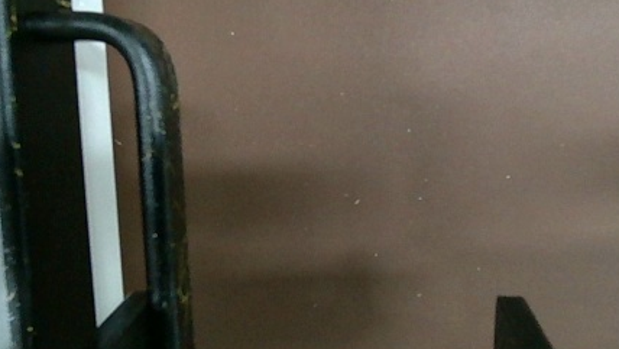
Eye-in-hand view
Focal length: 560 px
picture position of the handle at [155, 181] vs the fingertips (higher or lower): higher
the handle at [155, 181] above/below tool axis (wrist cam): 49 mm up
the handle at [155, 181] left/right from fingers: 40 mm left
